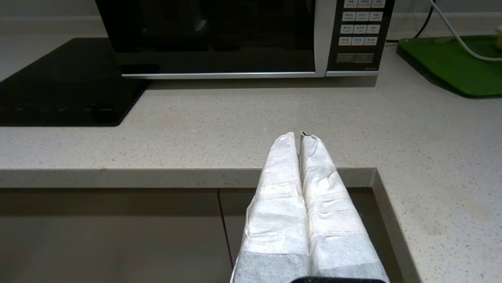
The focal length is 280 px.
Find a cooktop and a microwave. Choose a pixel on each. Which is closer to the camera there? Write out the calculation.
Cooktop: at (68, 91), depth ≈ 54.0 cm
Microwave: at (180, 38), depth ≈ 48.4 cm
Depths: 48.4 < 54.0
Answer: microwave
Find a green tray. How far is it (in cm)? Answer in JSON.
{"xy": [480, 79], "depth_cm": 56.2}
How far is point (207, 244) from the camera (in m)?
0.54
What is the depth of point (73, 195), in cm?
45.0
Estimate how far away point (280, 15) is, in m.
0.46
